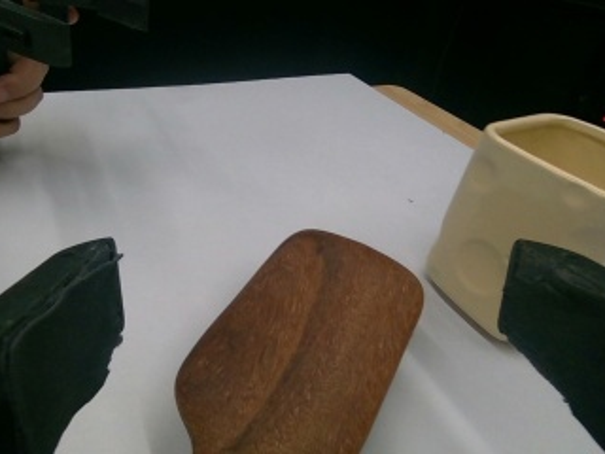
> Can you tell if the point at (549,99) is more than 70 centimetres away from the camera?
yep
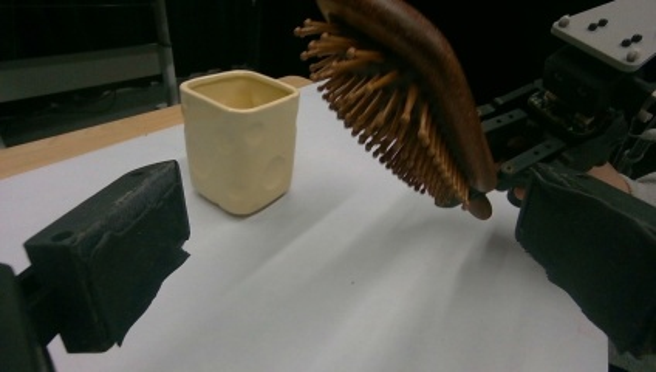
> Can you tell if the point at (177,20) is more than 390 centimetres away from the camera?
nope
